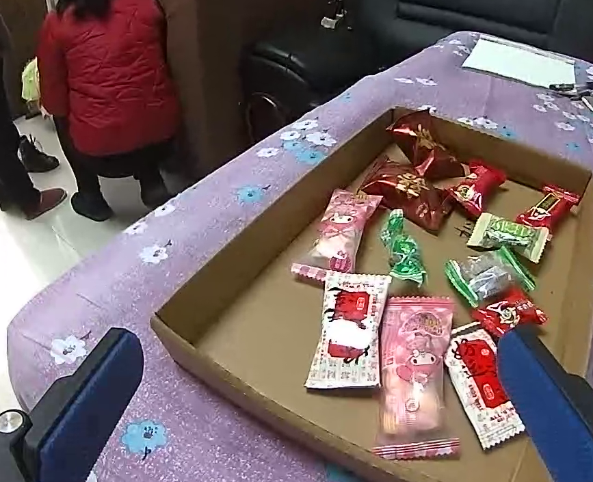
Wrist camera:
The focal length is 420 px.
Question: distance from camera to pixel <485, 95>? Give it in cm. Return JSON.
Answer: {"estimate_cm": 48.0}

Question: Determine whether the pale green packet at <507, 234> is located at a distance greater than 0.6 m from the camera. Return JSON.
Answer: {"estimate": false}

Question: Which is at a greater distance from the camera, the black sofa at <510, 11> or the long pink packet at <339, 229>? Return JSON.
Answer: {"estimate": "black sofa"}

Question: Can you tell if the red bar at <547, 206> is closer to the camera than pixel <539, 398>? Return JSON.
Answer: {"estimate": false}

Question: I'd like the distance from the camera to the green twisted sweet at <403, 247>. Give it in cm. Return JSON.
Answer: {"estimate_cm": 25.9}

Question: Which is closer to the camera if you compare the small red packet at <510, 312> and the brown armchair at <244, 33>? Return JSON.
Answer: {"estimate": "small red packet"}

